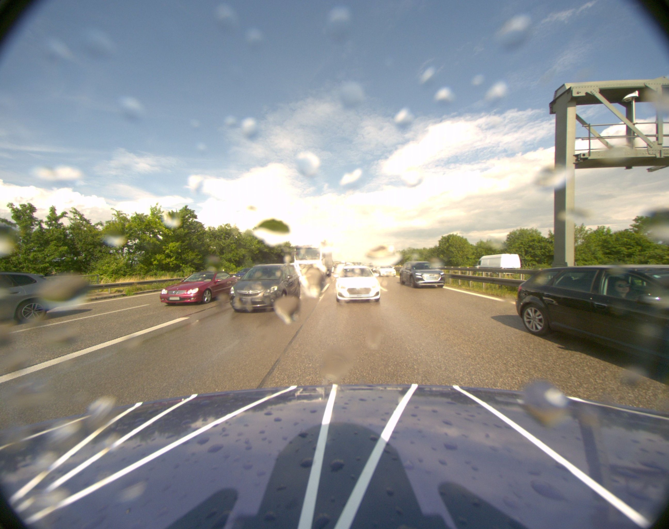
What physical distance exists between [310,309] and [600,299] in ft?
24.0

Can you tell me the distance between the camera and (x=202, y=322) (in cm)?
730

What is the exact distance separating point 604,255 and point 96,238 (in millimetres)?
58531

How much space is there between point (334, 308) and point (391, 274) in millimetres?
18936

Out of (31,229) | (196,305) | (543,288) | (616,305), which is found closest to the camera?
(616,305)

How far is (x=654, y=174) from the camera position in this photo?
954 cm

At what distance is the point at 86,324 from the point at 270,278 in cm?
594

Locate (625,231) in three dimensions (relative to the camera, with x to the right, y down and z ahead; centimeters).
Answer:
(3954, -483, 3206)

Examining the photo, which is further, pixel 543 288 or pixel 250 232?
pixel 250 232

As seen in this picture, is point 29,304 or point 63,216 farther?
point 63,216

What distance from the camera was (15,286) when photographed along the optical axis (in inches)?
271

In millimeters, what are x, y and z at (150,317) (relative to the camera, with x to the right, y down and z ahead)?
(-6413, 1756, 8150)

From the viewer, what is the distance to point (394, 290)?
550 inches

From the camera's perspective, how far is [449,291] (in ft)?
42.2

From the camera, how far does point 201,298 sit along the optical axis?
32.3 ft

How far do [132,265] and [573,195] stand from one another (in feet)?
97.2

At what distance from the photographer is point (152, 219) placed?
74.9 feet

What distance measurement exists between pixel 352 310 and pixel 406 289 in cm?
698

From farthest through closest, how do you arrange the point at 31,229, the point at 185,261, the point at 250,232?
the point at 250,232, the point at 185,261, the point at 31,229

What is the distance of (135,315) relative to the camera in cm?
854

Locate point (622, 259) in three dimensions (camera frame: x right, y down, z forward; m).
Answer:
(37.19, -1.02, 30.50)

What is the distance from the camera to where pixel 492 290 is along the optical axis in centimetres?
1147

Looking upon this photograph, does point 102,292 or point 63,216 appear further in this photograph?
point 63,216
